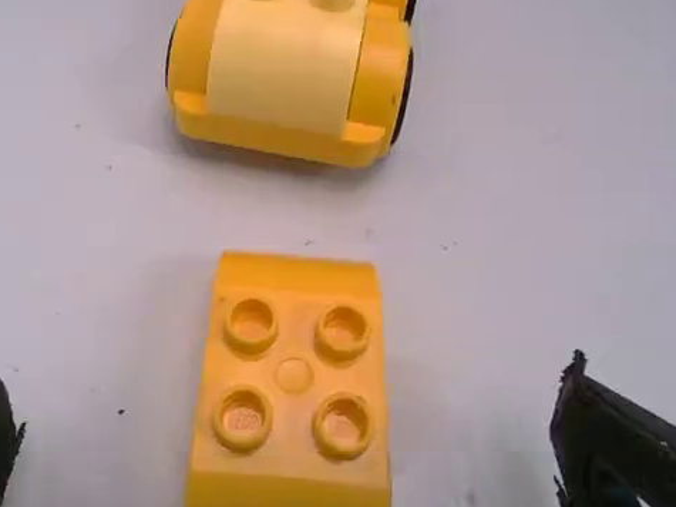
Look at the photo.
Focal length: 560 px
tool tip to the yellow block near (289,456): 0.011 metres
